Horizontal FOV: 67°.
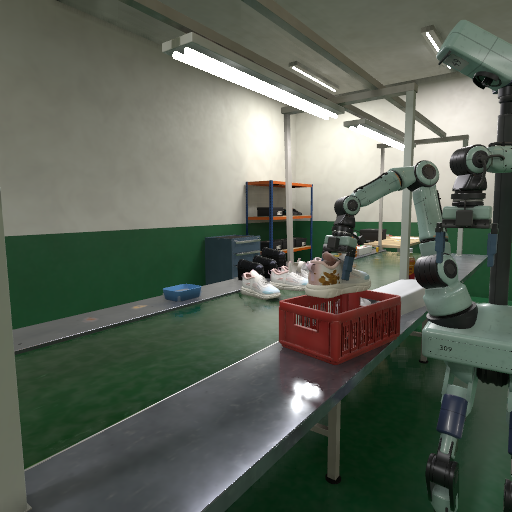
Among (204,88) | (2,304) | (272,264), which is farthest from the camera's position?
(204,88)

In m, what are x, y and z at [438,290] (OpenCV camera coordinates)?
(0.583, 0.110, 1.244)

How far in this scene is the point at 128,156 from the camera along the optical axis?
403.0cm

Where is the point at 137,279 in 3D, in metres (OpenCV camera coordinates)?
(-1.283, 0.254, 4.215)

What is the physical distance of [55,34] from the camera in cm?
336.4

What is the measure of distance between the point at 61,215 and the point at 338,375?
3233 mm

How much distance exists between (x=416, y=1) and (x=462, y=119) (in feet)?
7.413

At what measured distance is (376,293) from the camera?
137.1 cm

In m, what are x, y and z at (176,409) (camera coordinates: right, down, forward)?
(-0.177, 0.342, 0.868)

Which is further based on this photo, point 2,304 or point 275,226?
point 275,226

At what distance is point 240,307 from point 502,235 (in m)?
1.087

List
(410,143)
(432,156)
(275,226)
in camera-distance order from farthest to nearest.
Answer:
(275,226) > (432,156) > (410,143)

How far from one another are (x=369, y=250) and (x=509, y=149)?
3062 millimetres

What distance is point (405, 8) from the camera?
3528 mm

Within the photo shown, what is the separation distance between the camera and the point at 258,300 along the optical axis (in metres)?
1.962

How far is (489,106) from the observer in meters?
4.988

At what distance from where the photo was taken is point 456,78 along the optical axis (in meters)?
5.174

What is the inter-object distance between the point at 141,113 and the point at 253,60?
2.745 meters

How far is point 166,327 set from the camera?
152.2 cm

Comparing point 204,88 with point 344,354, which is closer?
point 344,354

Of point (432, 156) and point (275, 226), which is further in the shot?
point (275, 226)

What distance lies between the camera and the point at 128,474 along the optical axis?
65.6 cm

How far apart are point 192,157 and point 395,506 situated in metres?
4.103
